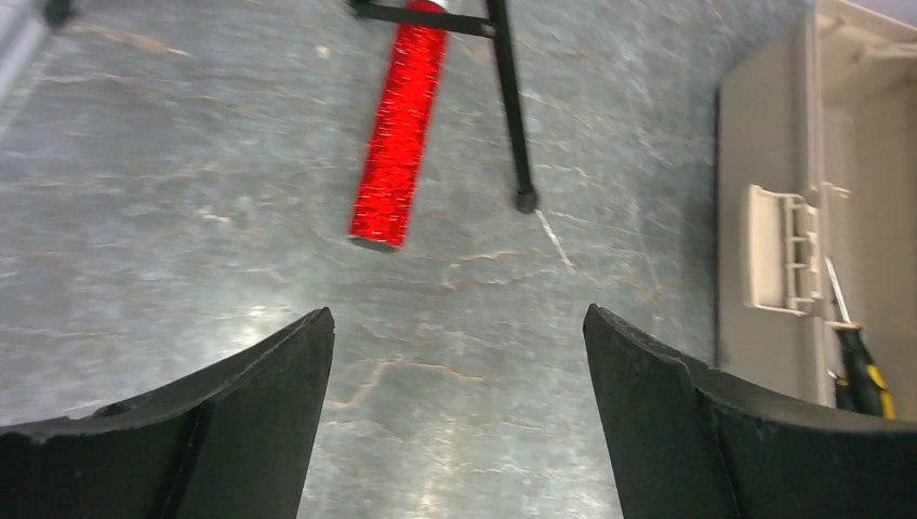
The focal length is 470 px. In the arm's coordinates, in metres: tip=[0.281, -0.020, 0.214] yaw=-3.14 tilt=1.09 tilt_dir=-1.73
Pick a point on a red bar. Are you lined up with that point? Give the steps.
Red bar: at (398, 130)
Going straight down, the gripper lands at: (379, 335)
Error right in the image ≈ 0.005 m
Error up in the image ≈ 0.142 m
Image right, in the arm's axes = (cos(yaw), sin(yaw)) = (cos(-3.14), sin(-3.14)) = (-1.000, -0.002)
Image up, in the arm's axes = (-sin(yaw), cos(yaw)) = (0.002, -1.000)
Move = error right × image right + error up × image up = 0.005 × (-1.000, -0.002) + 0.142 × (0.002, -1.000) = (-0.005, -0.142) m
Goal = tip + move = (0.281, -0.020) + (-0.005, -0.142) = (0.276, -0.162) m
Distance to move = √((-0.005)² + (-0.142)²) = 0.142 m
Lined up (within 0.02 m)? 0.142 ≥ 0.02, so no
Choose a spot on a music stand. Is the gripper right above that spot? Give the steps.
Music stand: at (510, 108)
Going straight down, the gripper lands at: (379, 335)
Error right in the image ≈ 0.068 m
Error up in the image ≈ 0.141 m
Image right, in the arm's axes = (cos(yaw), sin(yaw)) = (cos(-3.14), sin(-3.14)) = (-1.000, -0.002)
Image up, in the arm's axes = (-sin(yaw), cos(yaw)) = (0.002, -1.000)
Move = error right × image right + error up × image up = 0.068 × (-1.000, -0.002) + 0.141 × (0.002, -1.000) = (-0.068, -0.141) m
Goal = tip + move = (0.281, -0.020) + (-0.068, -0.141) = (0.213, -0.161) m
Distance to move = √((-0.068)² + (-0.141)²) = 0.157 m
Lined up (within 0.02 m)? 0.157 ≥ 0.02, so no
